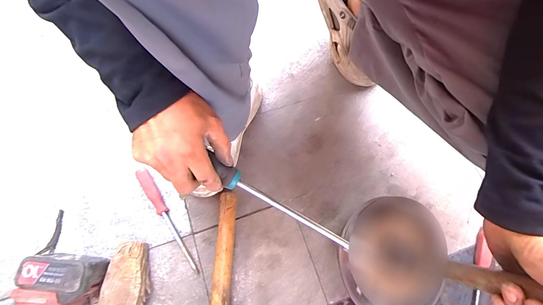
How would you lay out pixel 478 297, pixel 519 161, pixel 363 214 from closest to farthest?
1. pixel 519 161
2. pixel 363 214
3. pixel 478 297

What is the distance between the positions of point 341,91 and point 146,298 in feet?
1.879

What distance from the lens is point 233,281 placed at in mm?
501

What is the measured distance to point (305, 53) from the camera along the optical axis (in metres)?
0.666

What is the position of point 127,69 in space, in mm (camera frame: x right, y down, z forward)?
(-145, -83, 273)

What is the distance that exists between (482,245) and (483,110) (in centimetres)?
35.6

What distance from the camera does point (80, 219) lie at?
1.728ft

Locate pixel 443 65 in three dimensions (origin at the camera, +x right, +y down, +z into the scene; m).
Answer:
(0.211, -0.107, 0.334)

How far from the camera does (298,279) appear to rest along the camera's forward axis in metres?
0.508

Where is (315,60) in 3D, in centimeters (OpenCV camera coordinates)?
(10.7, -22.3, 66.0)

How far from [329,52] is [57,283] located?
2.274ft

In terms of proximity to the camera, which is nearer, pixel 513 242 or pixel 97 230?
pixel 513 242

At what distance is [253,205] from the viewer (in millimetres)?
545

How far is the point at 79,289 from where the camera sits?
1.389 ft

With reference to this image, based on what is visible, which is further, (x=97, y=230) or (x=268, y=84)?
(x=268, y=84)

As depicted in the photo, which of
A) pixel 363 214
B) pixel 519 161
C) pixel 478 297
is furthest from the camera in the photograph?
pixel 478 297

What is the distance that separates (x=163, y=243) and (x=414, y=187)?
51.8 cm

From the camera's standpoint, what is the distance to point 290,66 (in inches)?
25.59

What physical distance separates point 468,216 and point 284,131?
1.366 feet

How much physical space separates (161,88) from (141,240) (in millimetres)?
352

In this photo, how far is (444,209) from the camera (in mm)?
556

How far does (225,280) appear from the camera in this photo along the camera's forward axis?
47.4 centimetres
